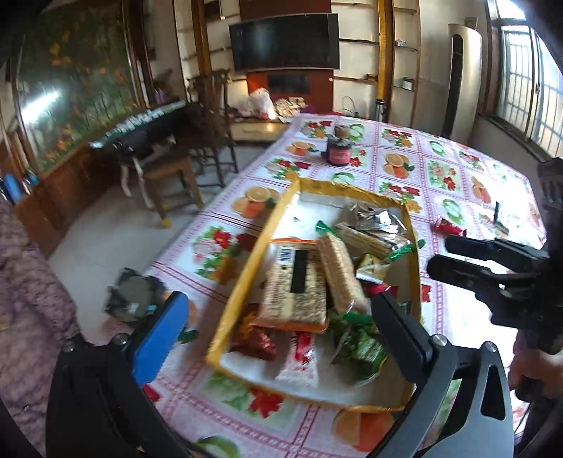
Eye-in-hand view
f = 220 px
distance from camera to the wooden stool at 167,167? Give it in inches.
Roughly 47.6 inches from the viewpoint.
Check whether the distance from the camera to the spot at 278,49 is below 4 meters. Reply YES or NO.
YES
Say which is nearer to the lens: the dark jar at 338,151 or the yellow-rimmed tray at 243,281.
The yellow-rimmed tray is nearer the lens.
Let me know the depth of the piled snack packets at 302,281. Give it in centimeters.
It's about 20.0 centimeters away.
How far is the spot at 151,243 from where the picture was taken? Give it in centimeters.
133.4 centimeters or so.
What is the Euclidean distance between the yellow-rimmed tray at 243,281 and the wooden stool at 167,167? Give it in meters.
The distance is about 1.295 meters.
